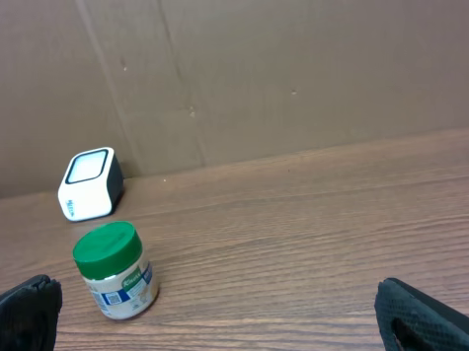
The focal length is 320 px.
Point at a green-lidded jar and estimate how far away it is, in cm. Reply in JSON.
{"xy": [110, 255], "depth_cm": 30.2}
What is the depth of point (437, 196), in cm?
40.0
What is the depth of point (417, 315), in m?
0.07
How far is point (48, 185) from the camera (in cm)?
74.7
